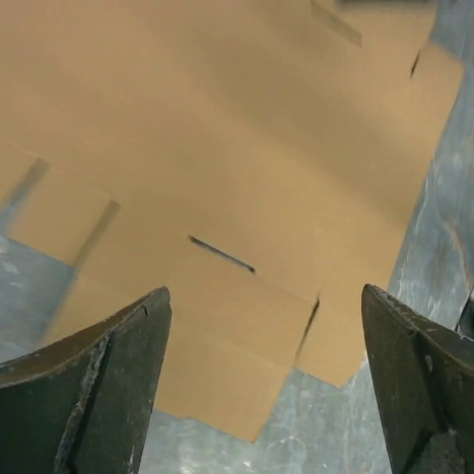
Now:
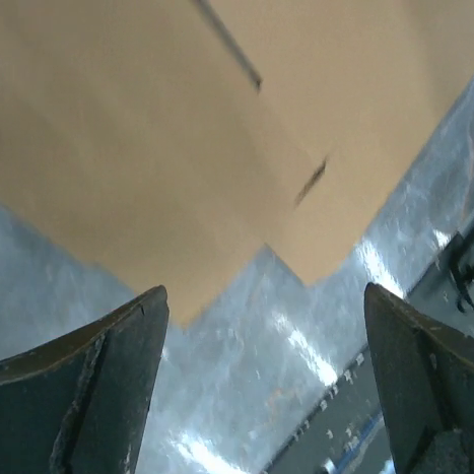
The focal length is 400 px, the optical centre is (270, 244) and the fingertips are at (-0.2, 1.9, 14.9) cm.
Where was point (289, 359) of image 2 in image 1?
[349, 449]
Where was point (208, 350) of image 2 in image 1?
[278, 456]
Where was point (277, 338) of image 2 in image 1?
[332, 434]
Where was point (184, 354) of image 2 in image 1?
[261, 464]
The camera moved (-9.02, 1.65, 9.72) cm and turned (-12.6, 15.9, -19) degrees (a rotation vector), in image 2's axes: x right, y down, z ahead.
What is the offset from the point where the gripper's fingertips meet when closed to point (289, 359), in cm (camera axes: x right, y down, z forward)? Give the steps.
In image 1: (349, 449)
Lens distortion: small
With the camera's turn undone = (349, 449) rotated by (12.6, -15.9, 19) degrees = (185, 345)
Shift in x = 185 - 289 = -104 px
Pixels from centre = 185 - 270 = -85 px
Depth = (focal length · move right - pixels from centre · move ahead) / shift = (400 · (-9.02) - (-85) · 9.72) / (-104) = (-3608 - (-826.2)) / (-104) = -2781.8 / (-104) = 26.7 cm
Right of the camera = (x - centre x) · depth / focal length = (289 - 270) · 26.7 / 400 = 1.3 cm
Down from the camera = (y - centre y) · depth / focal length = (359 - 244) · 26.7 / 400 = 7.7 cm
Offset = (right, down, depth) - fingertips = (1.3, 7.7, 26.7) - (-0.2, 1.9, 14.9) = (1.5, 5.8, 11.8) cm
Between the fingers? no
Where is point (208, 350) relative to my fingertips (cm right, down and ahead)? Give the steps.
In image 1: (278, 456)
Lens distortion: small
With the camera's turn undone = (278, 456) rotated by (12.6, -15.9, 19) degrees = (116, 336)
Shift in x = 116 - 208 = -92 px
Pixels from centre = 116 - 270 = -154 px
Depth = (focal length · move right - pixels from centre · move ahead) / shift = (400 · (-9.02) - (-154) · 9.72) / (-92) = (-3608 - (-1496.88)) / (-92) = -2111.12 / (-92) = 22.9 cm
Right of the camera = (x - centre x) · depth / focal length = (208 - 270) · 22.9 / 400 = -3.5 cm
Down from the camera = (y - centre y) · depth / focal length = (350 - 244) · 22.9 / 400 = 6.1 cm
Offset = (right, down, depth) - fingertips = (-3.5, 6.1, 22.9) - (-0.2, 1.9, 14.9) = (-3.3, 4.2, 8.0) cm
Between the fingers? no
